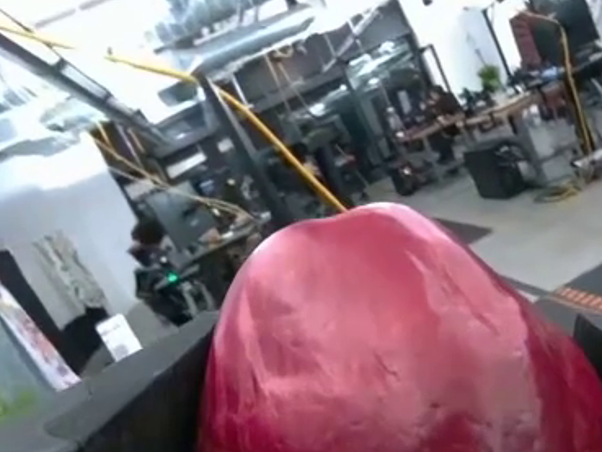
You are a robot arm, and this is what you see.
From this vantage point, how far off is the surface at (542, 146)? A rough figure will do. Depth: 440 centimetres.
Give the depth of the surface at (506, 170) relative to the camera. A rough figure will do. It's roughly 452 centimetres from the lens.
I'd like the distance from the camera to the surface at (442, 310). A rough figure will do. Somewhere near 8 centimetres.
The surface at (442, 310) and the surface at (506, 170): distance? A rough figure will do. Close to 481 centimetres.
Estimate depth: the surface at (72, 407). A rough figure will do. The camera is 7 centimetres from the surface at (72, 407).
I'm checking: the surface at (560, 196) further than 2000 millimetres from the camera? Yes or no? Yes
